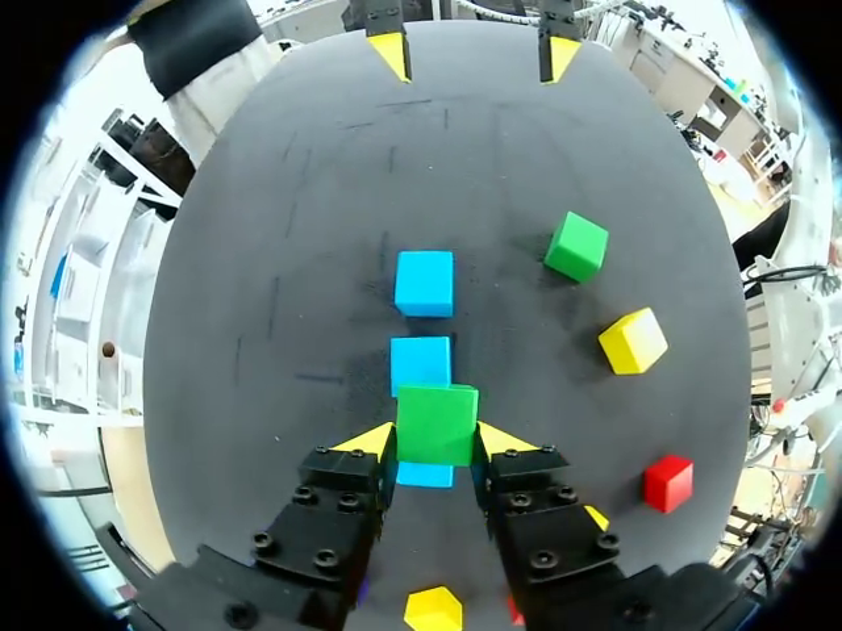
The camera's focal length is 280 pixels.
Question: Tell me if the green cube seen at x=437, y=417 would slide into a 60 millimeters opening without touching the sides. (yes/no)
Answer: yes

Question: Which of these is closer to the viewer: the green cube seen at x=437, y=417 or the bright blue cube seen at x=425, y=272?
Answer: The green cube seen at x=437, y=417 and the bright blue cube seen at x=425, y=272 differ in depth, and the closer of them is the green cube.

